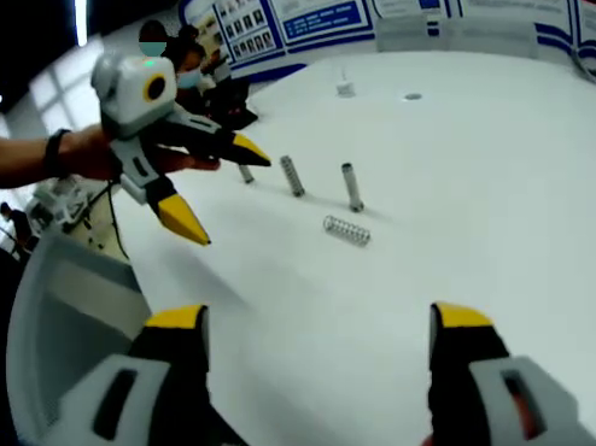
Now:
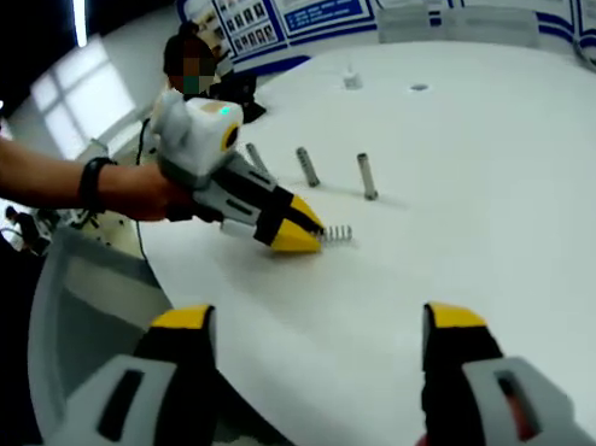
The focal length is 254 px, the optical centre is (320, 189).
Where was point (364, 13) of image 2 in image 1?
[363, 22]
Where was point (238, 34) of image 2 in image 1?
[237, 40]
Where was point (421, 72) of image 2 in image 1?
[417, 82]
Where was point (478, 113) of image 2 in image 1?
[472, 124]
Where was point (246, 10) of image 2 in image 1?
[246, 16]
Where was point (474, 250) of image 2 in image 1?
[464, 267]
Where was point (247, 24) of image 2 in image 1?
[246, 30]
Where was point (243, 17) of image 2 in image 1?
[242, 23]
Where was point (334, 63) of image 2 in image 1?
[329, 70]
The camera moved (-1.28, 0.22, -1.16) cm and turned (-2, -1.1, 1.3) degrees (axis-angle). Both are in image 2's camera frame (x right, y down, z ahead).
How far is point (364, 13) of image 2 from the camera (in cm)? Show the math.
In image 1: (363, 22)
Lens distortion: too large to triangulate
Depth by eye ~ 192.3 cm
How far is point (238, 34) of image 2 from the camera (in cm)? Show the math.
In image 1: (237, 40)
Lens distortion: too large to triangulate
Depth by eye ~ 300.2 cm
